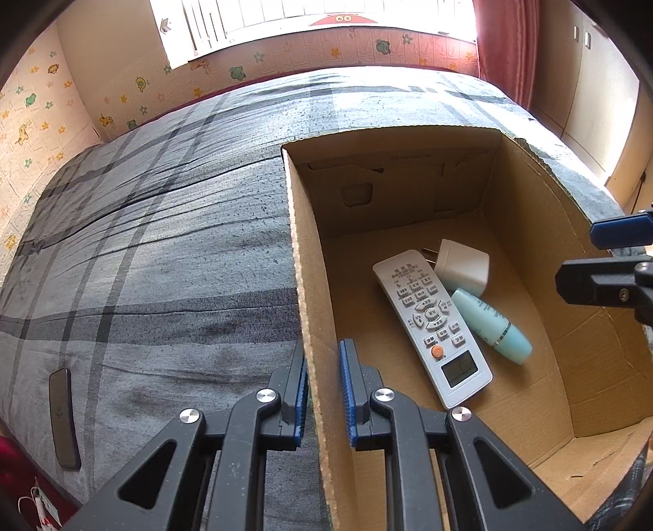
camera-to-box wall @ (x=312, y=326) distance (inches) = 3.9
point (x=289, y=208) z-depth (inches) = 5.2
viewer distance to point (x=524, y=201) (inches) = 6.8
proximity winner point (x=329, y=109) vs point (x=110, y=255) = point (x=110, y=255)
camera-to-point (x=484, y=438) distance (inches) = 2.1
front-most of point (x=392, y=358), point (x=201, y=255) = point (x=392, y=358)
distance between the box wall @ (x=312, y=326) and point (x=329, y=109) (inches) = 20.8
